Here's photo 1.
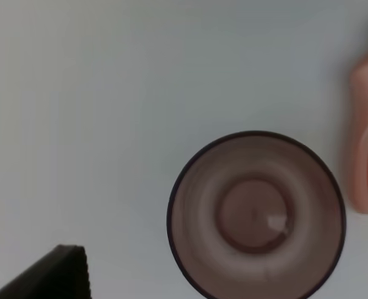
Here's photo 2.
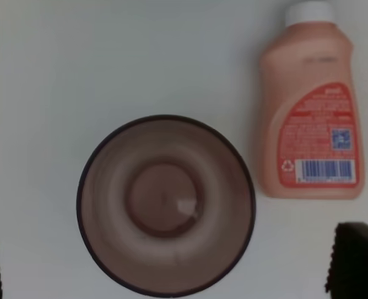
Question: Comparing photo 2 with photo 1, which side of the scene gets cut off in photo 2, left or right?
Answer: Left

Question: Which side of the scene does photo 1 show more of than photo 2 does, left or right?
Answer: Left

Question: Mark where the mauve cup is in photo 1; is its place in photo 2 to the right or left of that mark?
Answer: Left

